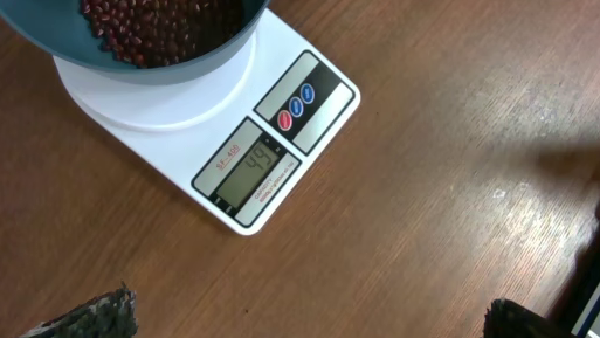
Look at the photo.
> Between point x=421, y=287 and point x=577, y=301, what's the distance?
(A) 0.142 m
(B) 0.230 m
(A)
> Tell me how far into the scene point x=73, y=218 sits, measured from the camera.
(A) 0.292 m
(B) 0.097 m
(C) 0.168 m
(D) 0.055 m
(A)
> How far is point x=90, y=66 from me, looking through this camera?
(A) 0.204 m
(B) 0.857 m
(C) 0.418 m
(A)
> How far away from the viewer does point x=421, y=287 sit?
(A) 0.312 m
(B) 1.011 m
(C) 1.820 m
(D) 0.562 m
(A)
> Assess if point x=578, y=136 is at a larger distance from the camera than point x=30, y=328.
(A) No
(B) Yes
(B)
> please estimate depth for point x=577, y=301
(A) 0.316 m
(B) 0.453 m
(A)
